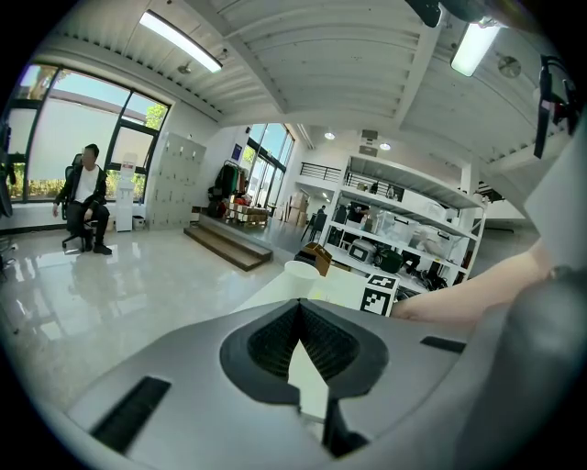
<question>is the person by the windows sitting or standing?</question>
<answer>sitting on a chair</answer>
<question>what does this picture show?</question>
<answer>a wide fisheye view from a gripper at a table in a large, bright workspace with shelves and a person off to the left.</answer>
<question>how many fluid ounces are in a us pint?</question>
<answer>there are 16 us fluid ounces in a us pint.</answer>
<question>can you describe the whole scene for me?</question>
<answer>it's a bright, white-walled indoor space with a shiny floor, big windows and strip lights on the ceiling. a dark gripper fills the bottom of the view, with a pale table, a white round object and someone's arm just beyond it. further back there are shelves full of gear, a low wooden step, a bank of lockers and a person in dark clothes on a chair.</answer>
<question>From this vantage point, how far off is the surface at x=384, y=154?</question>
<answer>5.28 meters</answer>
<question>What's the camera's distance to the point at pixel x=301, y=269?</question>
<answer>0.23 meters</answer>
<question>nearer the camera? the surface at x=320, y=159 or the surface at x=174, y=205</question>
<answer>the surface at x=174, y=205</answer>
